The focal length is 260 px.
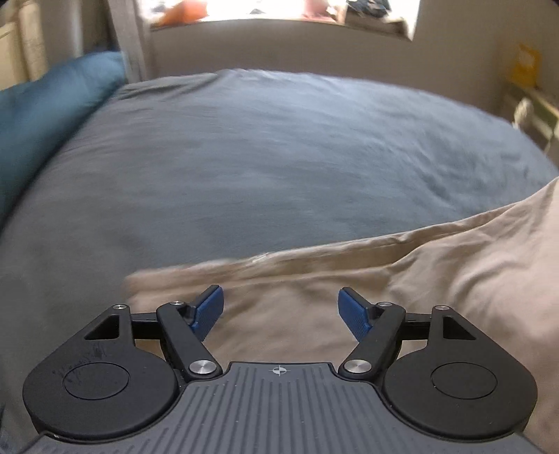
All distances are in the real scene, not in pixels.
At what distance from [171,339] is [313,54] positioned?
1.34 m

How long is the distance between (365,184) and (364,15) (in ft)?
4.24

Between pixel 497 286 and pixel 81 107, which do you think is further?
pixel 81 107

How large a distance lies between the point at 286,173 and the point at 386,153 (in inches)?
6.35

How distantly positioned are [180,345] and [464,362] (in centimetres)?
8.4

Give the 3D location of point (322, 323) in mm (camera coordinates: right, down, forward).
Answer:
(28, 64, 166)

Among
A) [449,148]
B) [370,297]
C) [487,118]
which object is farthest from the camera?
[487,118]

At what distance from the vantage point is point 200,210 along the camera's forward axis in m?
0.26

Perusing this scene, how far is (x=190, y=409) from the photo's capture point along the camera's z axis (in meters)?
0.04

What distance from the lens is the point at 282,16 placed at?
0.95 metres

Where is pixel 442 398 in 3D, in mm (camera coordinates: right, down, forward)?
(38, 40, 43)

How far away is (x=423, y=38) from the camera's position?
0.93 metres

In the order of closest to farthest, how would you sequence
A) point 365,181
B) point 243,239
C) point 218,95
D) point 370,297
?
point 370,297 < point 243,239 < point 365,181 < point 218,95

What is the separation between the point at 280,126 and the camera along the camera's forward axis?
0.39 metres

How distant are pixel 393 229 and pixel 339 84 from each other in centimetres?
47.3

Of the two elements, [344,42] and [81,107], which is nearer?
[81,107]

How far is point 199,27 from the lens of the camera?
3.119 feet

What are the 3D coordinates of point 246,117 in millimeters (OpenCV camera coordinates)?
(-57, -186, 405)

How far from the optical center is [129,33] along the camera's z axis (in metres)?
0.78

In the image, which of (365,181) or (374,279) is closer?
(374,279)

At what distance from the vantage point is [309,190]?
287 mm

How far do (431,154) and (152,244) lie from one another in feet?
1.37

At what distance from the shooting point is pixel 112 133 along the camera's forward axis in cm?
37.9
